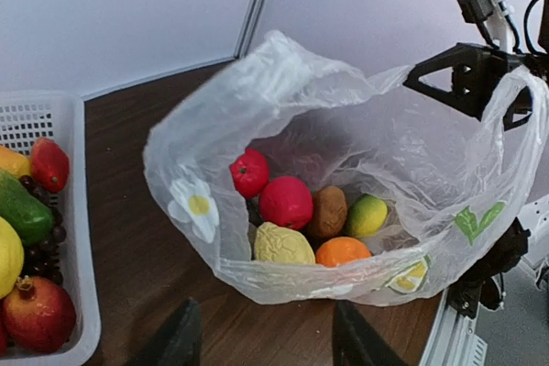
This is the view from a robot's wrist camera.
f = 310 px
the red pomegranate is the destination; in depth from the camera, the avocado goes farther
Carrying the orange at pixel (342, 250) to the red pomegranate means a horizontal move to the left in the frame.
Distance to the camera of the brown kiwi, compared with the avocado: farther.
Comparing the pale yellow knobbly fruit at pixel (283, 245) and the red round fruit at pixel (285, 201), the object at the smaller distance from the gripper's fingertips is the pale yellow knobbly fruit.
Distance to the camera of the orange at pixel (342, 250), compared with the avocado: farther.
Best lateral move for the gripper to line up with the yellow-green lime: right.
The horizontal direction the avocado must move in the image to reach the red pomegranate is right.
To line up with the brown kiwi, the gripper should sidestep right.
